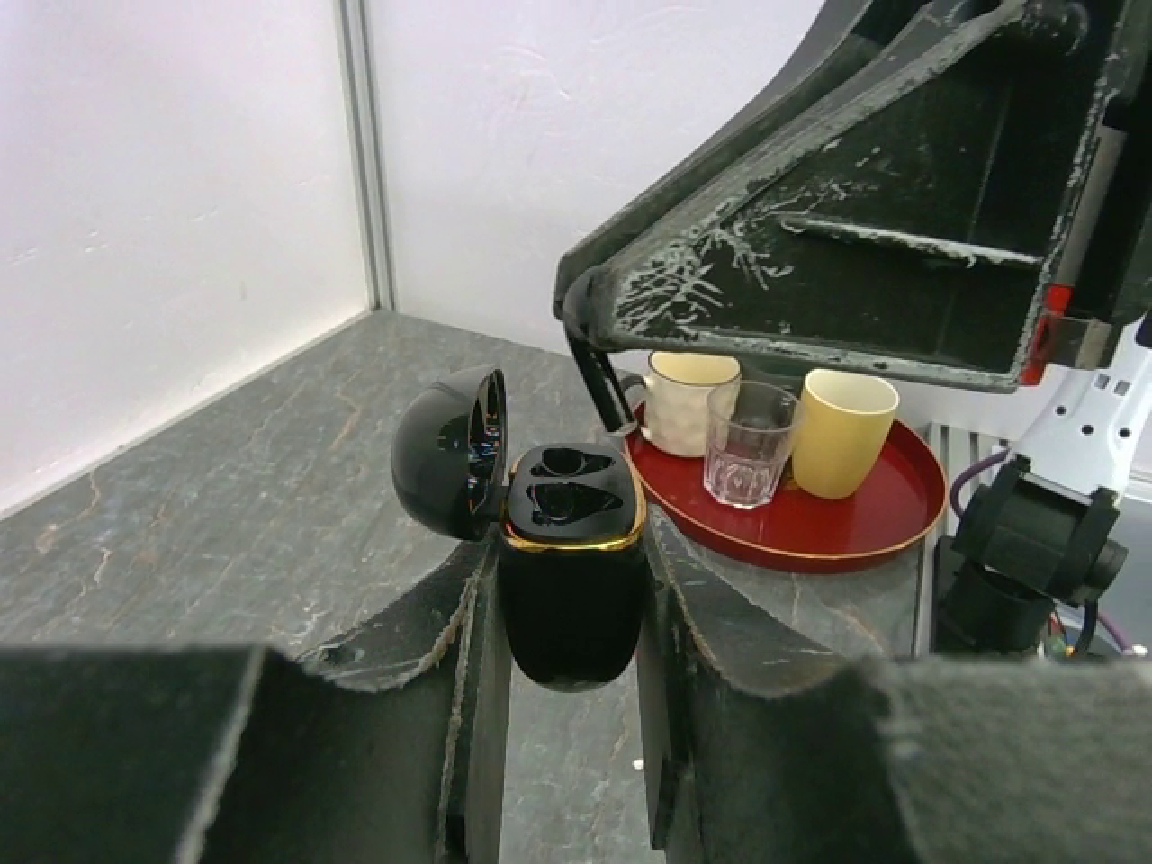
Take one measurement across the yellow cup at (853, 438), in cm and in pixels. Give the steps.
True size ≈ 7.1 cm
Endpoints: (799, 429), (883, 443)
Size in pixels = √((883 - 799)² + (443 - 429)²) = 85 px
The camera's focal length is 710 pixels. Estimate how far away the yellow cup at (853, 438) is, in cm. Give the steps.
Distance = focal length · true size / size in pixels = 710 · 7.1 / 85 = 59.3 cm
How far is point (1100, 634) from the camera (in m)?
0.534
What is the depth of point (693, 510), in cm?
63.1
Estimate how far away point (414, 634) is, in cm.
8.3
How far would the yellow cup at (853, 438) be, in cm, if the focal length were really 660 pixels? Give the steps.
Distance = focal length · true size / size in pixels = 660 · 7.1 / 85 = 55.1 cm
